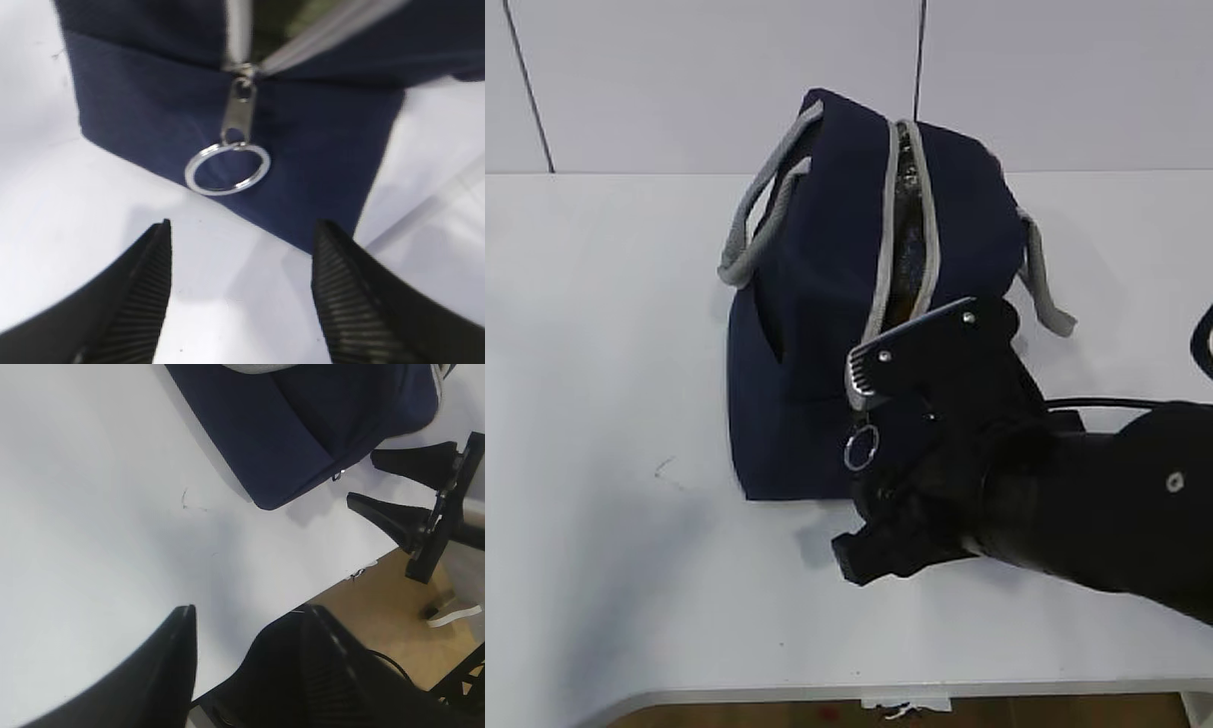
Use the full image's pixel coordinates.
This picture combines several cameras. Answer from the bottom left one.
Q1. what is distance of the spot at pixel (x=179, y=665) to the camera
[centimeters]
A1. Somewhere near 9.4 cm.

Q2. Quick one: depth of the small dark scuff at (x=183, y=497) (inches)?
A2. About 15.3 in from the camera.

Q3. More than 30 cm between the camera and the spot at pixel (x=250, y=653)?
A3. yep

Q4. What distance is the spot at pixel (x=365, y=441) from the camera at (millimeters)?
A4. Roughly 263 mm.

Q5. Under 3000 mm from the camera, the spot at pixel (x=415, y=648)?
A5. yep

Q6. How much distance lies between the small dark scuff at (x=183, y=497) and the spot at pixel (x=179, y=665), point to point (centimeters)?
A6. ~30.8 cm

